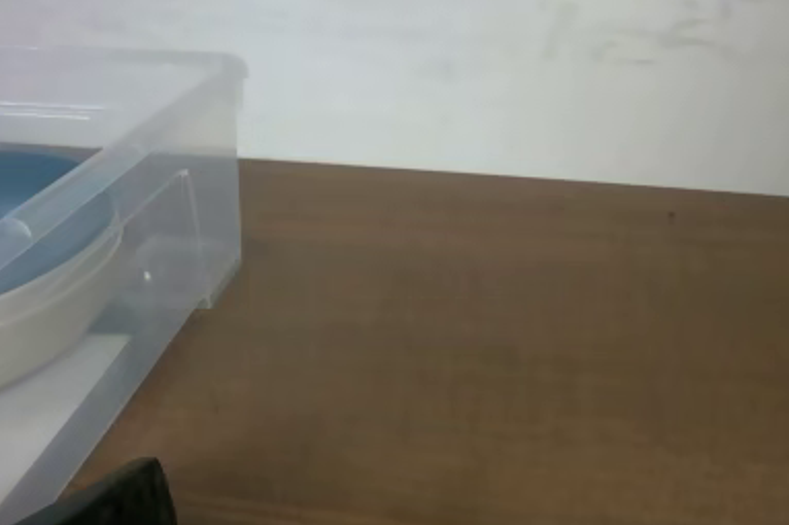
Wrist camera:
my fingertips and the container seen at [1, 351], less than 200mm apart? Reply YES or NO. NO
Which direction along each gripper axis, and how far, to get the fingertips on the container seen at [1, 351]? left: 225mm; down: 96mm; forward: 181mm
